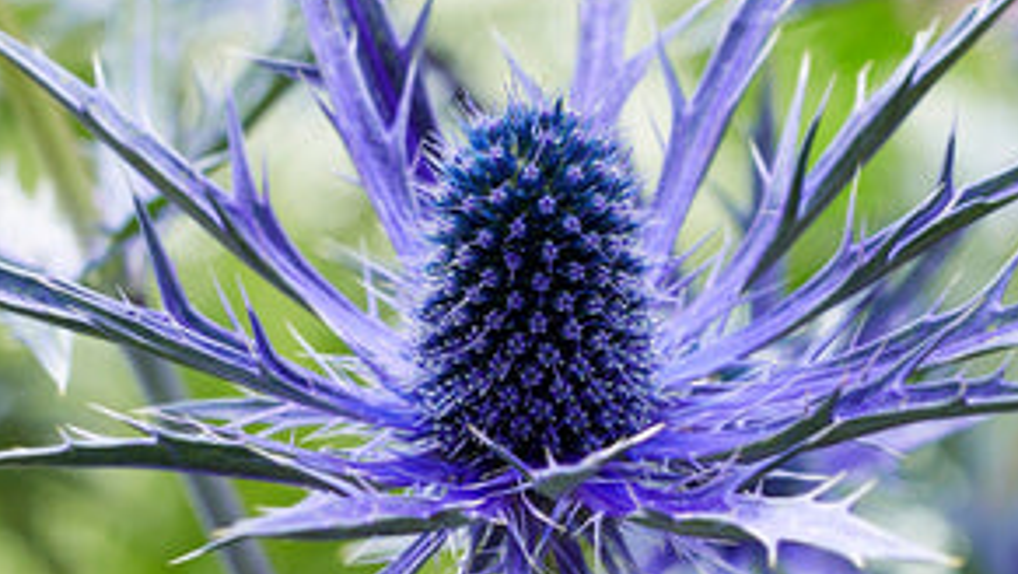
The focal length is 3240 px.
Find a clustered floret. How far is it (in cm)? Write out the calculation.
Location: (536, 292)
Edges: (533, 463), (540, 103)
Size in the image = sqrt((540 - 533)**2 + (463 - 103)**2) = 360 px
True size ~ 2.8 cm
Depth = focal length * true size / size in the image = 3240 * 2.8 / 360 = 25.2 cm
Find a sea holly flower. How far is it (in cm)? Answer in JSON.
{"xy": [554, 299], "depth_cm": 24.9}
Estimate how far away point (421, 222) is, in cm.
26.2
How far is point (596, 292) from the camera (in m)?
0.251
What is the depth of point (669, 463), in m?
0.249
